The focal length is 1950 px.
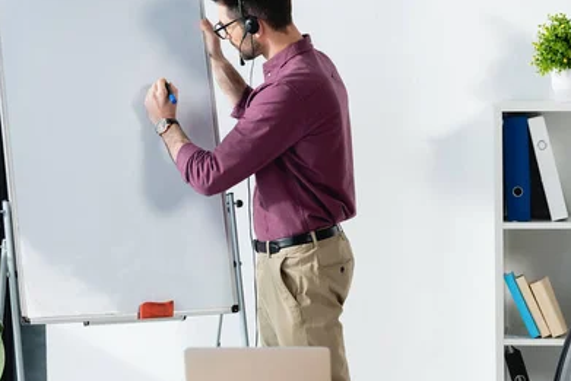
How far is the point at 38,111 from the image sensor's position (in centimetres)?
542

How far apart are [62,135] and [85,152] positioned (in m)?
0.08

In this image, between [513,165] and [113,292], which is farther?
[513,165]

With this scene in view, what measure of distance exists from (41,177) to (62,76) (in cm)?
29

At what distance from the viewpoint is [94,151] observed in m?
5.45

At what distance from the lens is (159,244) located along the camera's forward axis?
5496mm

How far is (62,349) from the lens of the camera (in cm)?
704

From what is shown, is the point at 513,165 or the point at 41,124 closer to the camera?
the point at 41,124

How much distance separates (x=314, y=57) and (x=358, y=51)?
166cm

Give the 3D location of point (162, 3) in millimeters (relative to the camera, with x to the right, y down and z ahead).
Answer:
(-350, -534, 5585)

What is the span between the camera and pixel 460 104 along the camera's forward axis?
273 inches

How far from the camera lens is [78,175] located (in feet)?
17.9

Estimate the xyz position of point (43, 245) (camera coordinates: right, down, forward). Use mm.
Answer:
(-667, 153, 5383)

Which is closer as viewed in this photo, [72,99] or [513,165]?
[72,99]

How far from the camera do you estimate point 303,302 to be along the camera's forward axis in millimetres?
5249

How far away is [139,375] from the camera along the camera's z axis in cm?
705

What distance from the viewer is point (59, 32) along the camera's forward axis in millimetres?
5476

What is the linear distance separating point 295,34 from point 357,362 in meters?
1.96

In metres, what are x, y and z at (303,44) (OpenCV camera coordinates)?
(0.05, -0.40, 5.33)

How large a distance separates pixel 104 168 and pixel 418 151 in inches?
70.5

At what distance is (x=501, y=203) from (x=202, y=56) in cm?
135
